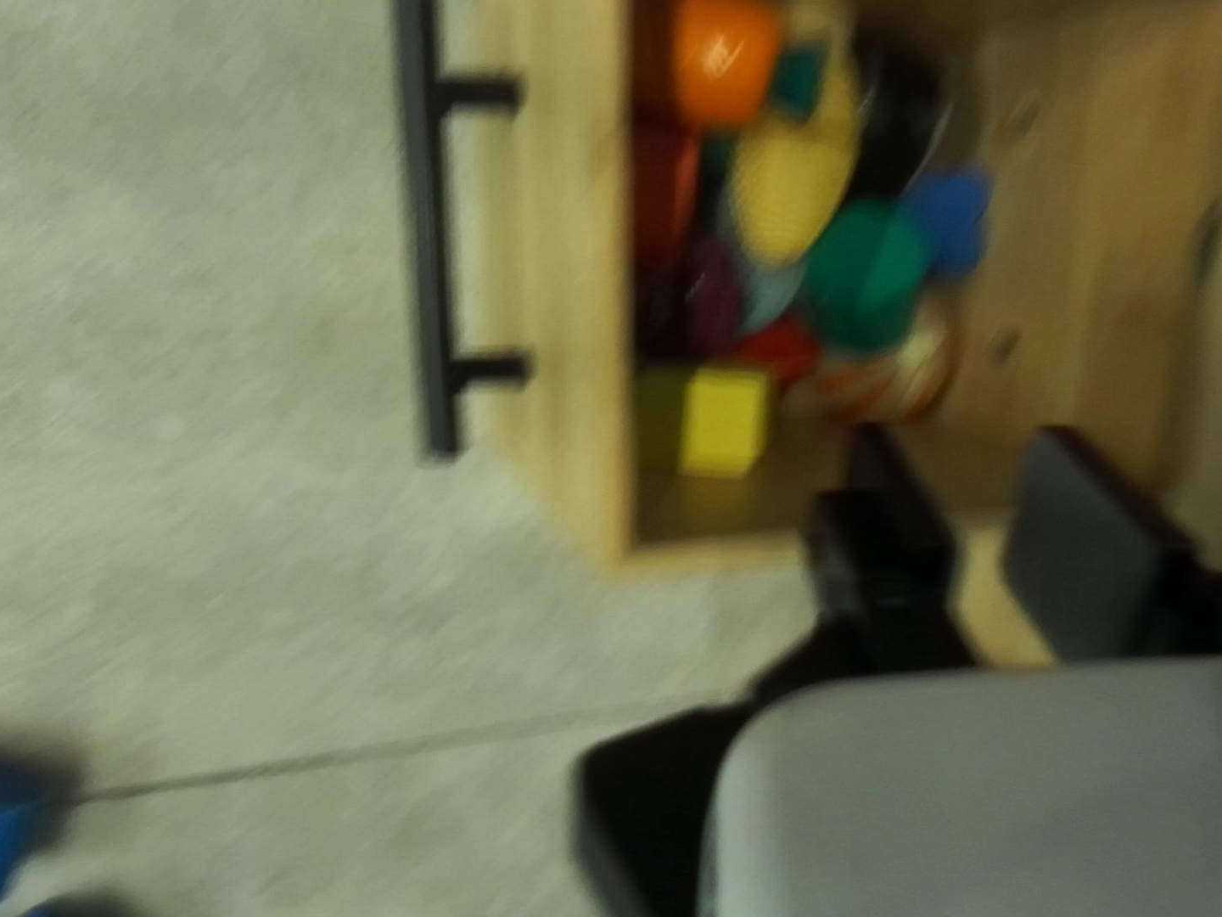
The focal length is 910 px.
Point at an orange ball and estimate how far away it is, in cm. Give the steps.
Position in the image: (721, 58)
Opposite edges: (670, 64), (774, 64)
Size in the image = 774 − 670 = 104 px
Real size ≈ 2.8 cm
Distance = focal length × real size / size in the image = 910 × 2.8 / 104 = 24.5 cm
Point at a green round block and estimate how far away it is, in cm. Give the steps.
Position in the image: (863, 273)
Opposite edges: (849, 353), (878, 199)
Size in the image = √((878 − 849)² + (353 − 199)²) = 157 px
Real size ≈ 5.1 cm
Distance = focal length × real size / size in the image = 910 × 5.1 / 157 = 29.6 cm
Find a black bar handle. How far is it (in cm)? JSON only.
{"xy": [430, 244], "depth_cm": 24.2}
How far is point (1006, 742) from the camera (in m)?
0.075
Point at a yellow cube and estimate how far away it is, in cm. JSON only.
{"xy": [721, 419], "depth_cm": 28.1}
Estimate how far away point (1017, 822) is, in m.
0.068
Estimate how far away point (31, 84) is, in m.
0.268
